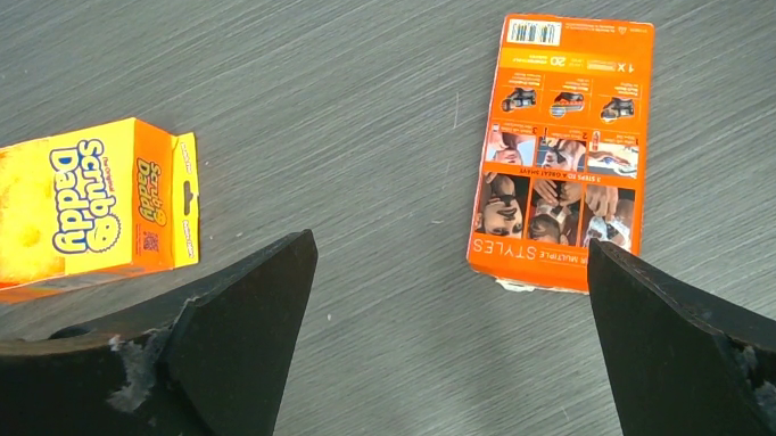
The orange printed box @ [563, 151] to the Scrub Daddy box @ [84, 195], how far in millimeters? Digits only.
319
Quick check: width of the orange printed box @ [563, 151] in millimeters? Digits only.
100
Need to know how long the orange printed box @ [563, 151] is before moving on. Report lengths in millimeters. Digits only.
180
